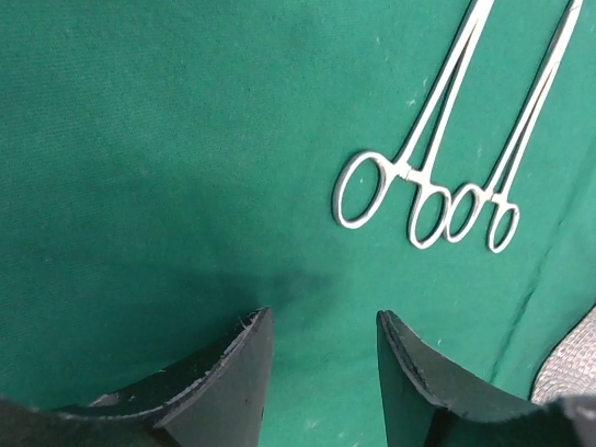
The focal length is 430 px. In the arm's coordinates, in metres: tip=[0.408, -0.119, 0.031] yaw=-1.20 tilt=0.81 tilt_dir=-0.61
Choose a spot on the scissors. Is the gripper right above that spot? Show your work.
Scissors: pixel (514, 150)
Where the gripper would land: (302, 301)
Offset right in the picture: about 0.132 m
Offset up in the picture: about 0.038 m
Picture right, in the arm's axes = (cos(yaw), sin(yaw)) = (cos(-1.20), sin(-1.20)) = (0.362, -0.932)
Picture up, in the arm's axes = (-sin(yaw), cos(yaw)) = (0.932, 0.362)
Move = offset right * picture right + offset up * picture up = 0.132 * (0.362, -0.932) + 0.038 * (0.932, 0.362) = (0.083, -0.109) m
New position = tip + move = (0.408, -0.119) + (0.083, -0.109) = (0.491, -0.228) m
Distance to move = sqrt(0.083^2 + (-0.109)^2) = 0.137 m
Lined up (within 0.02 m)? 0.137 >= 0.02, so no
